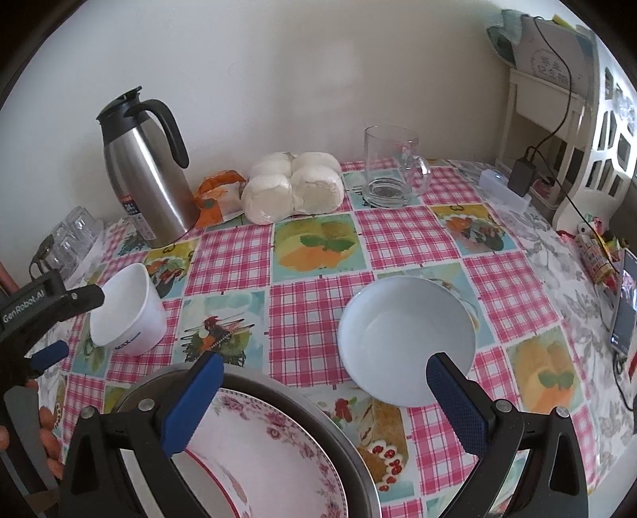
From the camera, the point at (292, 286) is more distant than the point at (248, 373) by 0.121 m.
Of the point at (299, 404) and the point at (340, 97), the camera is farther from the point at (340, 97).
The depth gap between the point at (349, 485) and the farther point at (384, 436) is 0.059 m.
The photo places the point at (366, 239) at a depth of 0.316 m.
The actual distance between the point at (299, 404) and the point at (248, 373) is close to 0.043 m.
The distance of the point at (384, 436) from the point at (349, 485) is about 0.069 m.
